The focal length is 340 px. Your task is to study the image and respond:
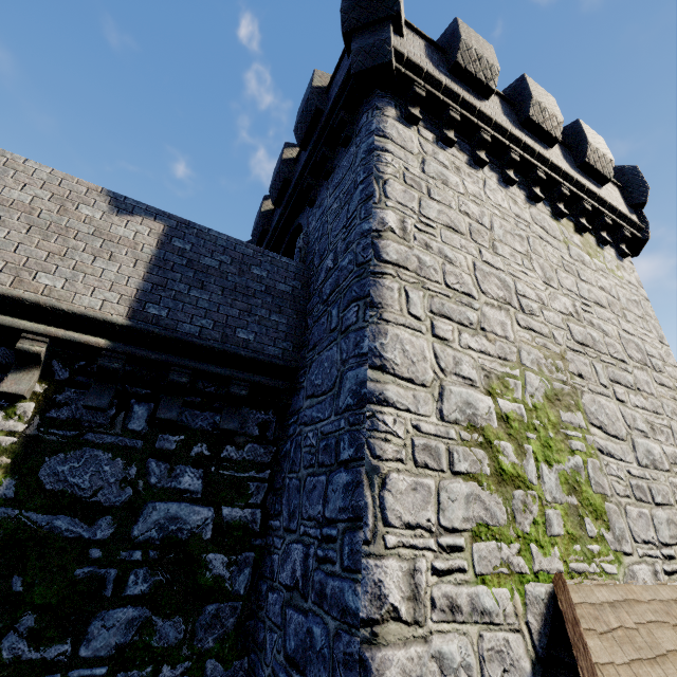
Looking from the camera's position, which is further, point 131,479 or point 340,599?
point 131,479

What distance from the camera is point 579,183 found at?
9.62m

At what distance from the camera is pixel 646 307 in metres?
9.63

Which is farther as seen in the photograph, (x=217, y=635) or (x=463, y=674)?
(x=217, y=635)

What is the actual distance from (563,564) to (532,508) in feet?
2.44

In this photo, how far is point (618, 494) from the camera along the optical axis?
5.54 metres

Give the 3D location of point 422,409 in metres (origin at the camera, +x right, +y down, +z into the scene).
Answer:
(1.07, 0.91, 4.32)

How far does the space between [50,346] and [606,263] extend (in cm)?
1286

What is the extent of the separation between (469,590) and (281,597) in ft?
7.90

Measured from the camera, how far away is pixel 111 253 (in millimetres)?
5766

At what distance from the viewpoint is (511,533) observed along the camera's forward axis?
165 inches

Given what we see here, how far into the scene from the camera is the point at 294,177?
433 inches

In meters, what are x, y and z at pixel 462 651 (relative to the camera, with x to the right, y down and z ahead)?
(1.23, 3.09, 3.35)

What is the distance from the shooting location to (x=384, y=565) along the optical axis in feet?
11.0

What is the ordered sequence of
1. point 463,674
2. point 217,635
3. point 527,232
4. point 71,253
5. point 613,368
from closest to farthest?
point 463,674 → point 217,635 → point 71,253 → point 613,368 → point 527,232

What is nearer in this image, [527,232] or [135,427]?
[135,427]

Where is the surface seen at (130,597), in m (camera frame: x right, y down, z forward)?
(-2.81, 3.50, 4.58)

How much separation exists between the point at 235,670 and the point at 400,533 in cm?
360

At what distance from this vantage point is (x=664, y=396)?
7.85 meters

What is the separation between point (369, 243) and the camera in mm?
5355

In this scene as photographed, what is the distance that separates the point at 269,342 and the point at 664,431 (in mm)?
8474

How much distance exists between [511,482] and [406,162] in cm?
583

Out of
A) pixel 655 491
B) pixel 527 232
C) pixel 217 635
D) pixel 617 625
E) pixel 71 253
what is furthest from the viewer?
pixel 527 232
